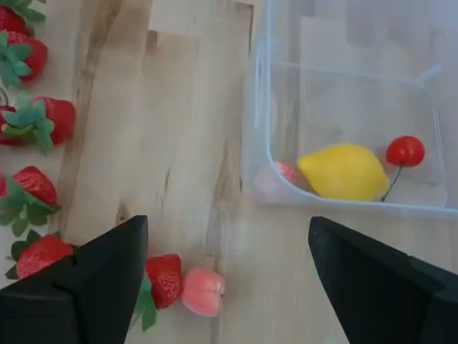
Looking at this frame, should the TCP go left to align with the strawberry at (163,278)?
yes

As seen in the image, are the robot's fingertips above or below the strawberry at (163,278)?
above

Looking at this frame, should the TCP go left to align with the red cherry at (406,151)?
no

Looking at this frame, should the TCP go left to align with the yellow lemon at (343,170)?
no

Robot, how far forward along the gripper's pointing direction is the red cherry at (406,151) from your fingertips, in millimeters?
131 mm

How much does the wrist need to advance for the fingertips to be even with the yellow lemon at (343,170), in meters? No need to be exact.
0.10 m

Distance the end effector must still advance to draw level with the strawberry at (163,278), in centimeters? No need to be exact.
6 cm

